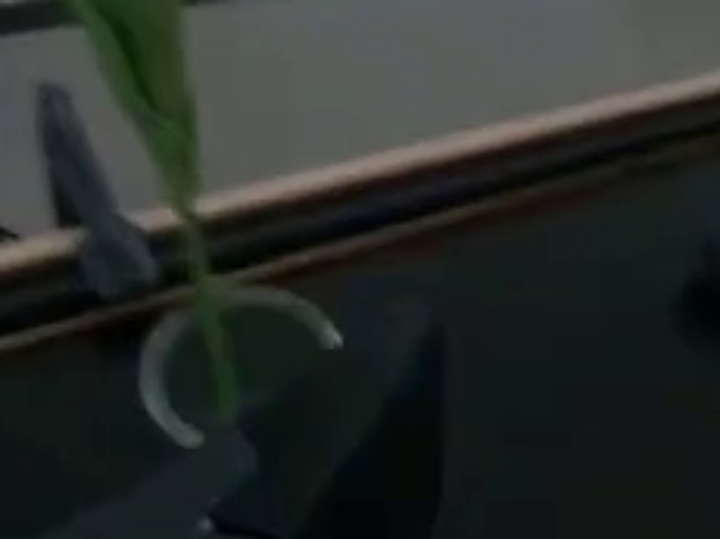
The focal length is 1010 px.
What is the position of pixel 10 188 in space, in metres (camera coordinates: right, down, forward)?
(-0.493, -0.122, 1.558)

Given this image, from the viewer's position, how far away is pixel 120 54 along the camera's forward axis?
0.215m

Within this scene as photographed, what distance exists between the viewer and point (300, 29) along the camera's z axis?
179.4cm

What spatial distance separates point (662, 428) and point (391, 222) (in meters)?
0.151

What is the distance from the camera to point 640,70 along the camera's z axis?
1.832 metres

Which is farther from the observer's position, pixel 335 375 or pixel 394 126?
pixel 394 126

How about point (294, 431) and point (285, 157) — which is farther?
point (285, 157)

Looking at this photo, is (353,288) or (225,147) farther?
(225,147)

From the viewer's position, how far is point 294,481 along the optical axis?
70 mm

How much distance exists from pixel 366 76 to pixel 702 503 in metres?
1.414

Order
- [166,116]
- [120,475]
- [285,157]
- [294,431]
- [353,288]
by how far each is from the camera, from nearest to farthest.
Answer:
[294,431], [166,116], [120,475], [353,288], [285,157]

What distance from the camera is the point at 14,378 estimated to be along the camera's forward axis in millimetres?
412

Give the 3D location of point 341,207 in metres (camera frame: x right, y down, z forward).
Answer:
(-0.007, -0.028, 0.458)

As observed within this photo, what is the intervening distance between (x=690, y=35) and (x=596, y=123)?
61.43 inches

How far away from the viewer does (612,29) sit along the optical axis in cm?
189.4

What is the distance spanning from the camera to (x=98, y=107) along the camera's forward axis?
165.6 centimetres

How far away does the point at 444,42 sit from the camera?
181.4 centimetres

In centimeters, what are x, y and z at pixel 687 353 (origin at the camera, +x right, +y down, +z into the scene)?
(14.8, 3.9, 44.5)

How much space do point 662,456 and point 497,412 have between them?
0.236 ft

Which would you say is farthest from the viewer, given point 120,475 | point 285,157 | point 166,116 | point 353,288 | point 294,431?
point 285,157

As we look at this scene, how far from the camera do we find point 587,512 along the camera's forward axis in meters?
0.401

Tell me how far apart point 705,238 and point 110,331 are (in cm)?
27.6

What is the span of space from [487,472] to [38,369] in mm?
177
